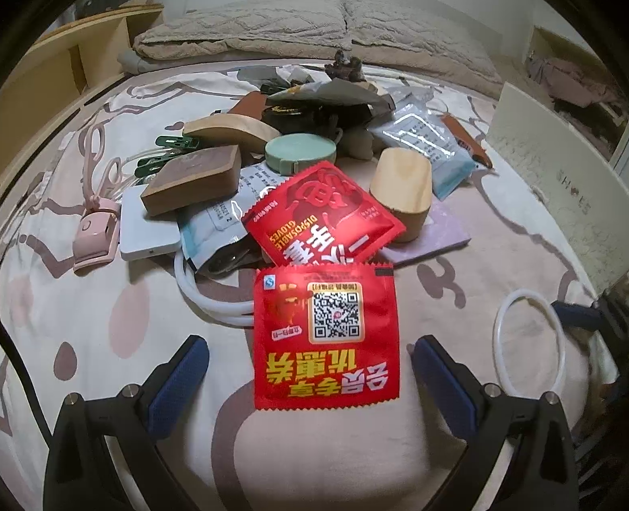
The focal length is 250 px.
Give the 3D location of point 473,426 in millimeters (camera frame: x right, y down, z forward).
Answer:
(50, 51, 50)

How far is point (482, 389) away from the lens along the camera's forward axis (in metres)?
0.06

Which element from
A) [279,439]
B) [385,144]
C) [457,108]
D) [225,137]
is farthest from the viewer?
[457,108]

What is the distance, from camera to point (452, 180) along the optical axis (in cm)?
18.6

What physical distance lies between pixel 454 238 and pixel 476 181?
0.11m

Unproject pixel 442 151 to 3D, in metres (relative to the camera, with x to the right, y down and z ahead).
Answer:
(0.113, -0.093, 0.185)

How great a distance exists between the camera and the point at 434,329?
11.5 centimetres

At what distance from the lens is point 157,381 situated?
2.57 inches

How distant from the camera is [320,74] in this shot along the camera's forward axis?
0.34 metres

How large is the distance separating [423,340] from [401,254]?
5.5cm

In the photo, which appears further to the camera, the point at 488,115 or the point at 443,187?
the point at 488,115

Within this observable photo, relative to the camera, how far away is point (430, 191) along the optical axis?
0.14m

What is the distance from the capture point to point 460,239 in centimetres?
15.0

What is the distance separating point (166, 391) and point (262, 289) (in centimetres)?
5.8

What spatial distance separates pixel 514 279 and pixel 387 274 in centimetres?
11.7

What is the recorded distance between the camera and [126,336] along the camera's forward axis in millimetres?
95

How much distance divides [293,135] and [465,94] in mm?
490

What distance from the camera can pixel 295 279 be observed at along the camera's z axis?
0.348 feet

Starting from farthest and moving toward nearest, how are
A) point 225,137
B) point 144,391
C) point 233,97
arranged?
point 233,97, point 225,137, point 144,391

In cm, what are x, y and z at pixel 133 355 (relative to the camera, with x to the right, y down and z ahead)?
(-8.8, 4.8, 9.0)

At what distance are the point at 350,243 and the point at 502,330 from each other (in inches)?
4.38

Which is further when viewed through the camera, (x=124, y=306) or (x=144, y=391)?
(x=124, y=306)

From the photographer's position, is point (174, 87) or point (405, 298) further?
point (174, 87)
